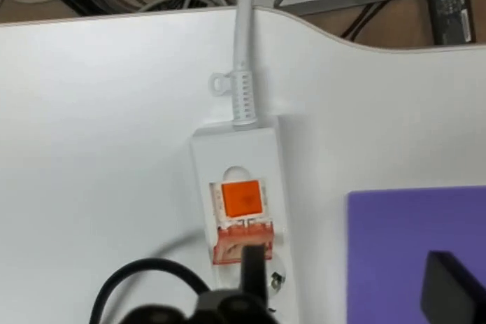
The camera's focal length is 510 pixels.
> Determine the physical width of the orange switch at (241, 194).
2.1 cm
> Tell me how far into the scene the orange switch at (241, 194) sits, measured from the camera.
28.6 cm
